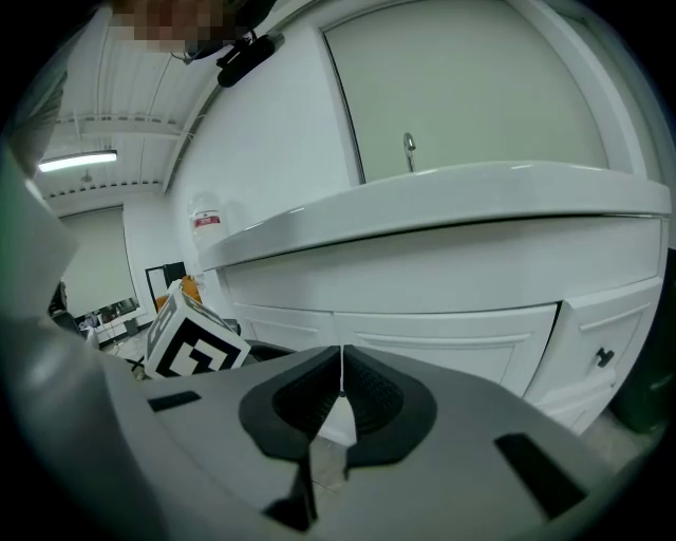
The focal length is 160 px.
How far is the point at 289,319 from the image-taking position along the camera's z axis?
26.9cm

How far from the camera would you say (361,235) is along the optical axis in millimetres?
149

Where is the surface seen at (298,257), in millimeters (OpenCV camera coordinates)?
(-59, -17, 221)

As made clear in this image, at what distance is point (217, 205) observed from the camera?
0.990 meters

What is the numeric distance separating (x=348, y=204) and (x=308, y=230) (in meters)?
0.052

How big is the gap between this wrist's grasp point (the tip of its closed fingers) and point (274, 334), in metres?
0.257

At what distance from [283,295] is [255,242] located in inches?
3.83

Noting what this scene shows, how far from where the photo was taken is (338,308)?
21.3 cm

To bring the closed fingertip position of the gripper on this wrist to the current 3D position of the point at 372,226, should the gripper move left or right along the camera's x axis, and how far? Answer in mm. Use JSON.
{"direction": "right", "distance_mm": 36}

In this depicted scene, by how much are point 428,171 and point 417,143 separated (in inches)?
28.79

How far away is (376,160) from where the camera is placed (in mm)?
678

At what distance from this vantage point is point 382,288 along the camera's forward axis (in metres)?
0.179

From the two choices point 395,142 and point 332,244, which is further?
point 395,142

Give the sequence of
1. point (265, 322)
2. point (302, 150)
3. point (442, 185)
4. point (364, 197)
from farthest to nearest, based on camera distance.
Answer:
1. point (302, 150)
2. point (265, 322)
3. point (364, 197)
4. point (442, 185)

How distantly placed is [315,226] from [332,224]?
2.0 centimetres

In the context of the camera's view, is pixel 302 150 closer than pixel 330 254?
No

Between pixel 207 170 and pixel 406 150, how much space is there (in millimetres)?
1833

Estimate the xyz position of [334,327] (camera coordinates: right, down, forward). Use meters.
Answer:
(-0.009, 0.085, 0.227)

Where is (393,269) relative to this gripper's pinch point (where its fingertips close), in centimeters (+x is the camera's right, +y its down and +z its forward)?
(6.5, -5.2, 6.2)

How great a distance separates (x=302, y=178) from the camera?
73.0 centimetres

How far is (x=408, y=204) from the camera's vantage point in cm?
12.5

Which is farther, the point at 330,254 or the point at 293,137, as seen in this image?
the point at 293,137

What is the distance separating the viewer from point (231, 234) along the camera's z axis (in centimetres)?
113.0

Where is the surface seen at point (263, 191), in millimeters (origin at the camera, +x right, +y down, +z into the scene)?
(-471, -477, 872)

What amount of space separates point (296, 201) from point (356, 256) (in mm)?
730

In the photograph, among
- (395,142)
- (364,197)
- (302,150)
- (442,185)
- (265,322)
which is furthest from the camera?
(302,150)

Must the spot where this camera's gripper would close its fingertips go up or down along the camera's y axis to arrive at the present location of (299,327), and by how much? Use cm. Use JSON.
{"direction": "down", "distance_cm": 4.7}
